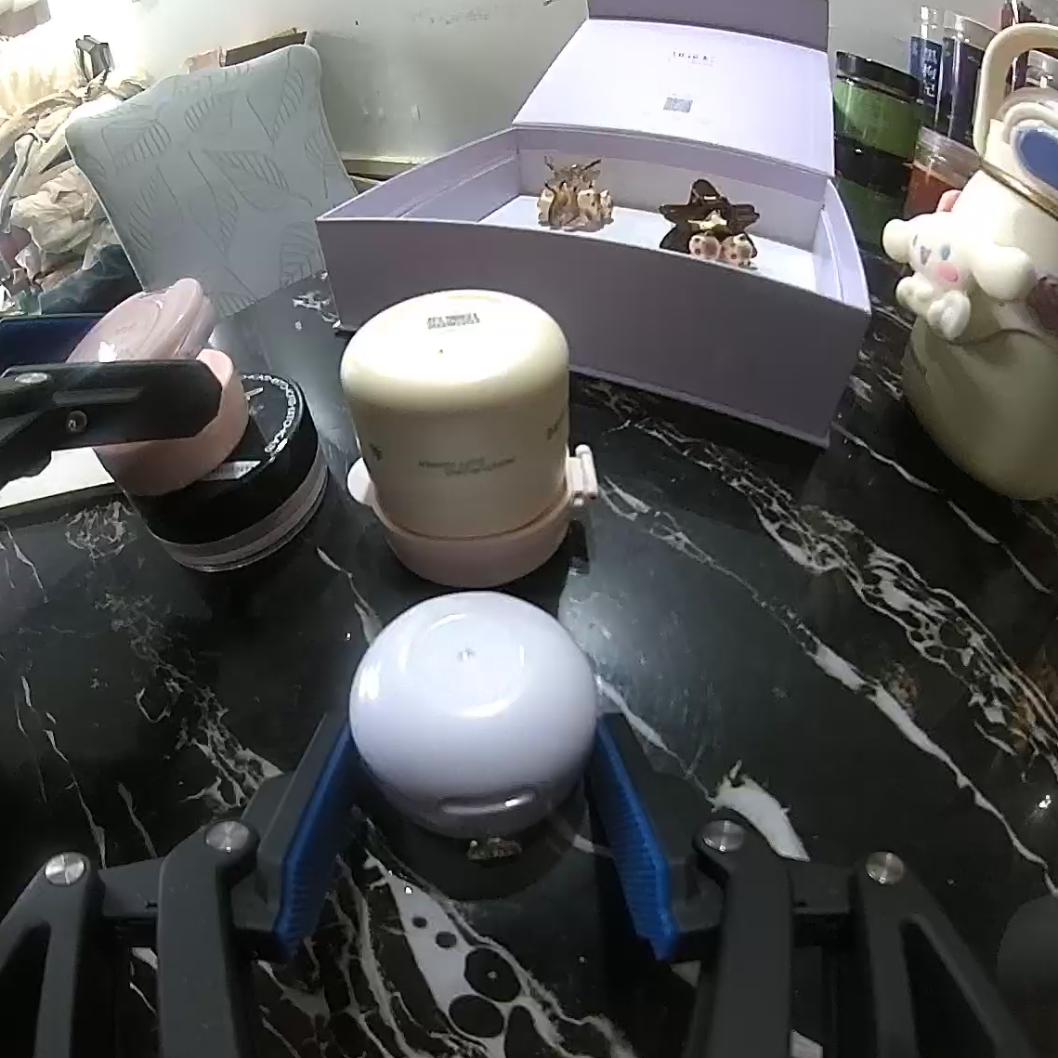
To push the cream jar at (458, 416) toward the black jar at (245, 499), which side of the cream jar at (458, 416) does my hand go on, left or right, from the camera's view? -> right
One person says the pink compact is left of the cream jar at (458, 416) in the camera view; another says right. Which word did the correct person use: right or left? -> left
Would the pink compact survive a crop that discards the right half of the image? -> yes
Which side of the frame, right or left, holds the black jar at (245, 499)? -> left
